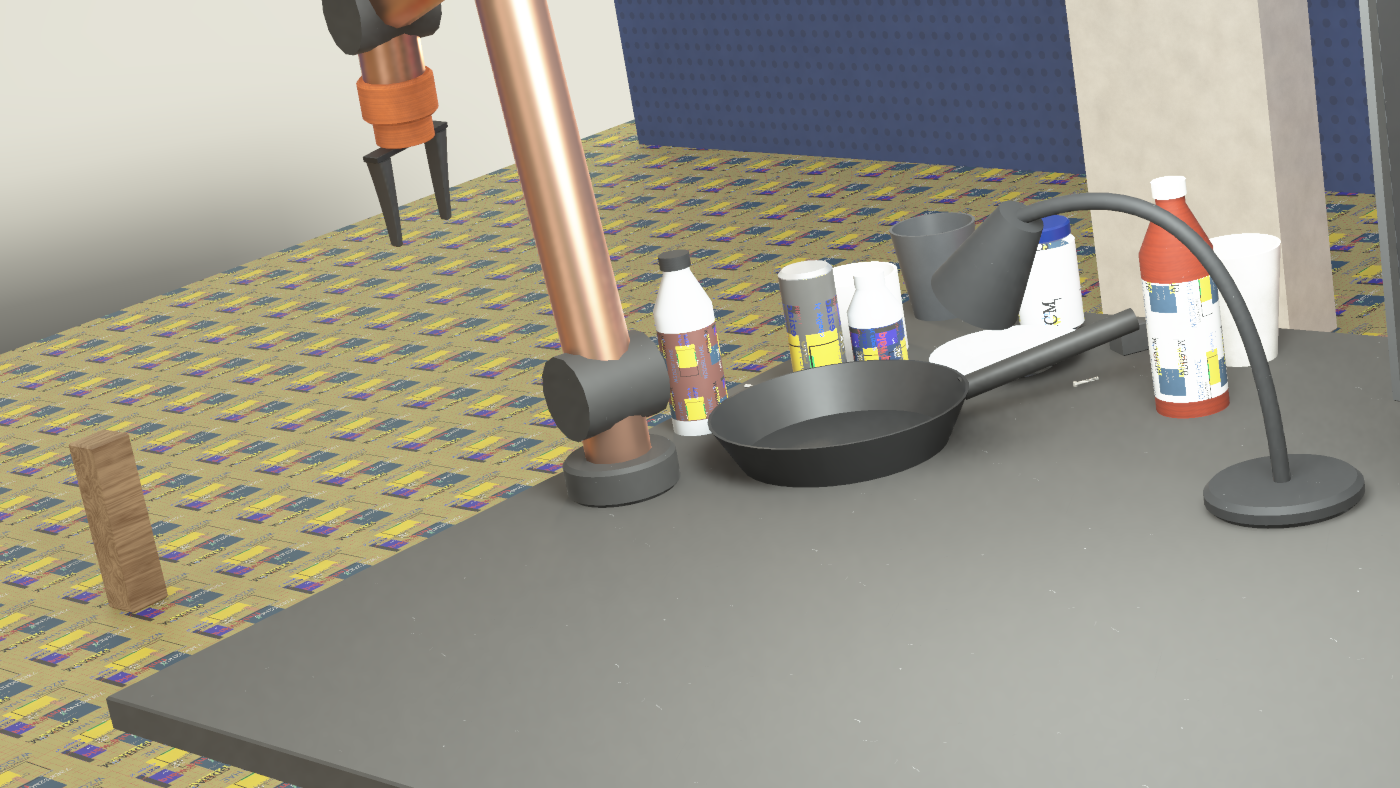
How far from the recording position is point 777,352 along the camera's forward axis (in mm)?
5601

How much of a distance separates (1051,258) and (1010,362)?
0.748 feet

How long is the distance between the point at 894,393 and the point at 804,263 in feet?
0.52

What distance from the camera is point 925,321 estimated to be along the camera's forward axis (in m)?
2.64

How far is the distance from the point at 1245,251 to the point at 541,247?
2.190 ft

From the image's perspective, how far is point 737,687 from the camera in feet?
6.04

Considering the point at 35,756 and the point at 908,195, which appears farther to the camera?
the point at 908,195

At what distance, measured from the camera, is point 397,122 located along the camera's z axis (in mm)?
2407

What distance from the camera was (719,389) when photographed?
2.40 metres

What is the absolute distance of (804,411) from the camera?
2388 millimetres

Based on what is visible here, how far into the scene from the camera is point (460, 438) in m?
5.38

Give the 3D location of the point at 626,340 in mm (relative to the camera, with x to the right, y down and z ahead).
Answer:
(-66, -48, 2251)

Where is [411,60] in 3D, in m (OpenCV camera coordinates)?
(-0.275, -0.317, 2.399)

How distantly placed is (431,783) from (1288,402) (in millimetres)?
883

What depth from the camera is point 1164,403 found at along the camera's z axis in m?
2.24

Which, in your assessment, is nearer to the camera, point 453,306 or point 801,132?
point 453,306

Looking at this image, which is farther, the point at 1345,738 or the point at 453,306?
the point at 453,306
